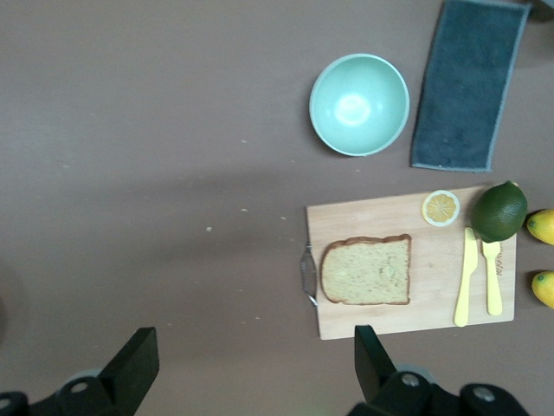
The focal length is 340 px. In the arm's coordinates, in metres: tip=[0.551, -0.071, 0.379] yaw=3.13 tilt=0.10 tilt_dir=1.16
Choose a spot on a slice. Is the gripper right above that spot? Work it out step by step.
Slice: pixel (364, 269)
Spot straight below the gripper: (278, 197)
Offset right in the picture ≈ 0.138 m
Offset up in the picture ≈ -0.117 m
Picture right, in the arm's axes = (cos(yaw), sin(yaw)) = (cos(3.13), sin(3.13)) = (-1.000, 0.012)
Picture up, in the arm's axes = (-sin(yaw), cos(yaw)) = (-0.012, -1.000)
Move = offset right × picture right + offset up × picture up = 0.138 × (-1.000, 0.012) + (-0.117) × (-0.012, -1.000) = (-0.137, 0.119) m
Goal = tip + move = (0.551, -0.071) + (-0.137, 0.119) = (0.414, 0.048) m
Distance to move = √((-0.137)² + 0.119²) = 0.181 m
Lined up (within 0.02 m)? 0.181 ≥ 0.02, so no
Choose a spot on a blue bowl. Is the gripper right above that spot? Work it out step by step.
Blue bowl: pixel (360, 97)
Spot straight below the gripper: (278, 197)
Offset right in the picture ≈ 0.121 m
Offset up in the picture ≈ 0.148 m
Picture right, in the arm's axes = (cos(yaw), sin(yaw)) = (cos(3.13), sin(3.13)) = (-1.000, 0.012)
Picture up, in the arm's axes = (-sin(yaw), cos(yaw)) = (-0.012, -1.000)
Move = offset right × picture right + offset up × picture up = 0.121 × (-1.000, 0.012) + 0.148 × (-0.012, -1.000) = (-0.123, -0.147) m
Goal = tip + move = (0.551, -0.071) + (-0.123, -0.147) = (0.428, -0.218) m
Distance to move = √((-0.123)² + (-0.147)²) = 0.192 m
Lined up (within 0.02 m)? 0.192 ≥ 0.02, so no
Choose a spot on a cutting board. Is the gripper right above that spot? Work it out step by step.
Cutting board: pixel (393, 216)
Spot straight below the gripper: (278, 197)
Offset right in the picture ≈ 0.179 m
Offset up in the picture ≈ -0.030 m
Picture right, in the arm's axes = (cos(yaw), sin(yaw)) = (cos(3.13), sin(3.13)) = (-1.000, 0.012)
Picture up, in the arm's axes = (-sin(yaw), cos(yaw)) = (-0.012, -1.000)
Move = offset right × picture right + offset up × picture up = 0.179 × (-1.000, 0.012) + (-0.030) × (-0.012, -1.000) = (-0.179, 0.032) m
Goal = tip + move = (0.551, -0.071) + (-0.179, 0.032) = (0.372, -0.039) m
Distance to move = √((-0.179)² + 0.032²) = 0.182 m
Lined up (within 0.02 m)? 0.182 ≥ 0.02, so no
